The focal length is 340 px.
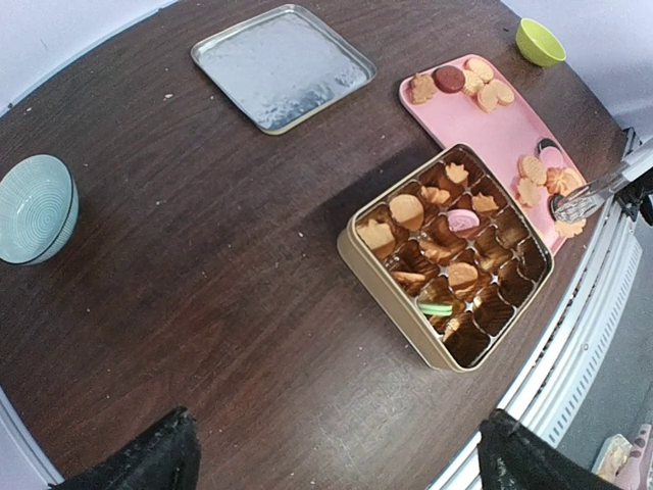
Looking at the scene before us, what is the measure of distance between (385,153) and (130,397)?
37.7 cm

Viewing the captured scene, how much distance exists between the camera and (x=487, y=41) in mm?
509

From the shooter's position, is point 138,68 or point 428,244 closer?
point 428,244

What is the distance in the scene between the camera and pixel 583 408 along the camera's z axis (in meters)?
0.360

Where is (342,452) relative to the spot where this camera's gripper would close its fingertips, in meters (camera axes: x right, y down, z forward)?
(0.005, 0.137, 0.202)

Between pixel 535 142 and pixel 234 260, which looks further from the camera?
pixel 535 142

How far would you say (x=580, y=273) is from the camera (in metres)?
0.416

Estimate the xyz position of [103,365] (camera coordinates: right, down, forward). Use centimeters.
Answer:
(-22.2, 10.6, 26.7)

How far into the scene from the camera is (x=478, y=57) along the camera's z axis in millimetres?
466

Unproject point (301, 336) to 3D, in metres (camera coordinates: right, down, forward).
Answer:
(-0.032, 0.076, 0.317)

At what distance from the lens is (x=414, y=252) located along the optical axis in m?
0.321

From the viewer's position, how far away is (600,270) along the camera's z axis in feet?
1.410

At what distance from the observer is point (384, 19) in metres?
0.460

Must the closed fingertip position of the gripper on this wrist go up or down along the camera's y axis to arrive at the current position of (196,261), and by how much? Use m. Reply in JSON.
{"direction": "up", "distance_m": 0.047}

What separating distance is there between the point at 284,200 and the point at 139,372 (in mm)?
224

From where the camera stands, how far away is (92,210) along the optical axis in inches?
11.81

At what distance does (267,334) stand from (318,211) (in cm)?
13.3

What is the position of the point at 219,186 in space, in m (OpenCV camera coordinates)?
(-0.119, -0.071, 0.336)

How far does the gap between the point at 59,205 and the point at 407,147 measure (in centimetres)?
39.9

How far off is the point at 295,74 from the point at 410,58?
0.596 ft

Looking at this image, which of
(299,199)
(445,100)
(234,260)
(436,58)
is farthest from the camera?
(436,58)

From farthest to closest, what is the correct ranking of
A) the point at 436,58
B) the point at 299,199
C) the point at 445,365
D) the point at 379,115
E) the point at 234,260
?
the point at 436,58 > the point at 379,115 > the point at 299,199 > the point at 234,260 > the point at 445,365

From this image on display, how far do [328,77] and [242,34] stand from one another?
0.458ft

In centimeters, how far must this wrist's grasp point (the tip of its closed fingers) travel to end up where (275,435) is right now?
23.3

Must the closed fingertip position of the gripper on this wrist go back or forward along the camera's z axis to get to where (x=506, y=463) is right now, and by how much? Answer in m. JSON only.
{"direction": "back", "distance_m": 0.020}

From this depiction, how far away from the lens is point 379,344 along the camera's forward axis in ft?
1.084

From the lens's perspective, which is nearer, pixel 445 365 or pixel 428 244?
pixel 445 365
